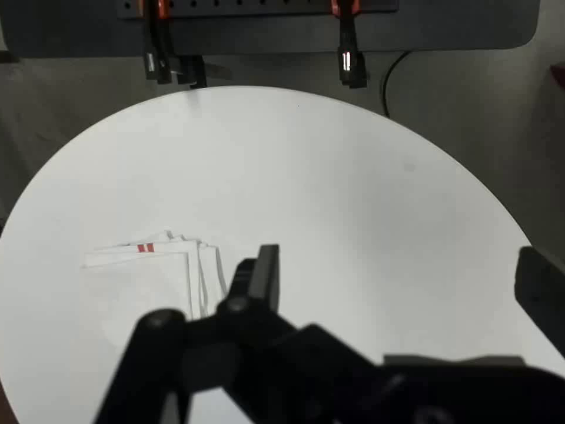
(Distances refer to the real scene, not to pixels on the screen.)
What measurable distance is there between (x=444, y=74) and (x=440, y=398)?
1227 millimetres

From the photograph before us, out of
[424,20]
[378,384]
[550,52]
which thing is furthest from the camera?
[550,52]

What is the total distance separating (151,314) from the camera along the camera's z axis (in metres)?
0.111

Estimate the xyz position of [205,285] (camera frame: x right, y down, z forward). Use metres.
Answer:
(-0.106, 0.102, 0.613)

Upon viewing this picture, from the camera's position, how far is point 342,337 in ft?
2.051

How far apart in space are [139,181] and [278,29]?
272 millimetres

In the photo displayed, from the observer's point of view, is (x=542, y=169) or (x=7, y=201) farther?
(x=7, y=201)

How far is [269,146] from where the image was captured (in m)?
0.556

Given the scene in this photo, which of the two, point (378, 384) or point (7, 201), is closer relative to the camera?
point (378, 384)

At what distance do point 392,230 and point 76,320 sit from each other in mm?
501

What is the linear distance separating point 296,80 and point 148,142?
71.6cm

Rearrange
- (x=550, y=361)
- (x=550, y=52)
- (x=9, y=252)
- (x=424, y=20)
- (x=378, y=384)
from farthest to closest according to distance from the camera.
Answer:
(x=550, y=52) → (x=9, y=252) → (x=550, y=361) → (x=424, y=20) → (x=378, y=384)

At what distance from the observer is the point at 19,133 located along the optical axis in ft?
4.664

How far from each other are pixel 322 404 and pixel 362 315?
547 millimetres

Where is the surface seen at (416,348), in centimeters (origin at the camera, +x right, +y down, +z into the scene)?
(19.4, 19.6, 60.8)

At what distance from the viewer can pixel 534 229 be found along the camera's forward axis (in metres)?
1.226

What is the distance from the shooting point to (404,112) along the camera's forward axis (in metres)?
1.206

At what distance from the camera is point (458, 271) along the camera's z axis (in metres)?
0.559

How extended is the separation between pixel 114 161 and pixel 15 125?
3.374 feet

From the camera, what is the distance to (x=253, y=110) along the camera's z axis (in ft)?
1.792

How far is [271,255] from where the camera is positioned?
0.149m

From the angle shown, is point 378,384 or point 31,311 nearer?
point 378,384

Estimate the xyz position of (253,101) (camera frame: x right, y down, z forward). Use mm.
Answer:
(-35, -138, 543)
